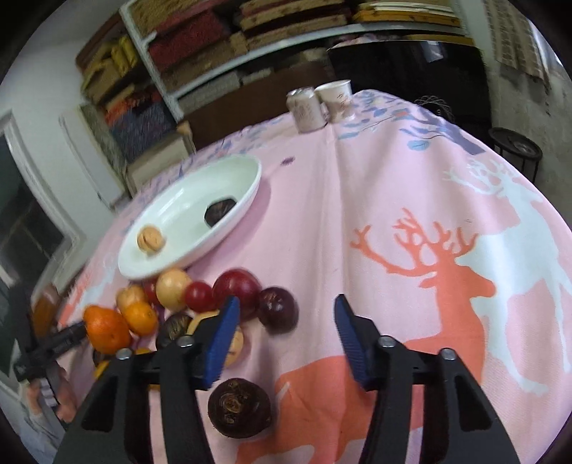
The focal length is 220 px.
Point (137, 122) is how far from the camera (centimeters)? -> 109.5cm
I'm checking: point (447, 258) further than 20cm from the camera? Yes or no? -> no
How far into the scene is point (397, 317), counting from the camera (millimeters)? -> 120mm
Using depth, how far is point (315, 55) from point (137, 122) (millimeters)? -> 1236mm
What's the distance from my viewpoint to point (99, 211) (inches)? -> 42.1in
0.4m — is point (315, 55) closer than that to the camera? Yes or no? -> no
